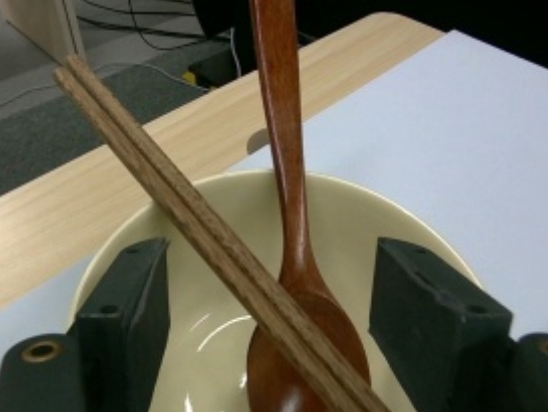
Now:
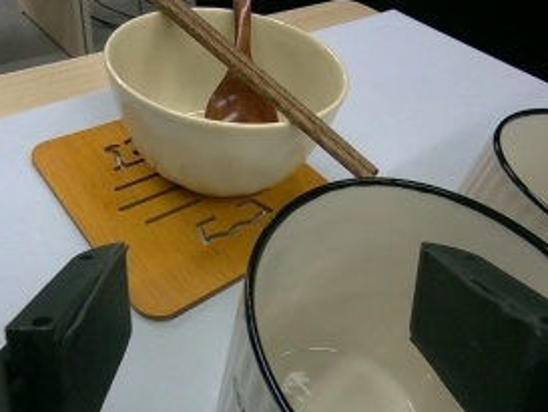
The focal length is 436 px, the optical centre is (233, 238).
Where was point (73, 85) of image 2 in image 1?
[46, 228]
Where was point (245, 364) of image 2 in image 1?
out of view
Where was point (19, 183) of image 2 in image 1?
out of view
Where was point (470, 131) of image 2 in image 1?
out of view
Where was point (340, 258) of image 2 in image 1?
out of view
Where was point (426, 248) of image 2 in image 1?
on the gripper
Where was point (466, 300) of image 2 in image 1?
on the gripper
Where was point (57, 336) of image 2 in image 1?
on the gripper
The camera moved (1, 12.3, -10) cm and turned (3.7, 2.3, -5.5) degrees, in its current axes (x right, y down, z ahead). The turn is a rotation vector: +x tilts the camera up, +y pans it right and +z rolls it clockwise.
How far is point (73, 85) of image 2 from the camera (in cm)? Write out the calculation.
Match in image 1: (46, 228)
Lens distortion: small
With the camera's turn undone = (46, 228) rotated by (-3.7, -2.3, 5.5) degrees = (26, 237)
Disparity in y = 237 - 85 = 152 px
Pixels from centre = 237 - 238 = -1 px
Depth = (focal length * move down - pixels from centre * move ahead) / disparity = (436 * 12.3 - (-1) * (-10)) / 152 = (5362.8 - 10) / 152 = 5352.8 / 152 = 35.2 cm
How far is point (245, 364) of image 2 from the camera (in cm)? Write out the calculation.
Match in image 1: out of view, so can't triangulate
Depth by eye ~ 8.9 cm
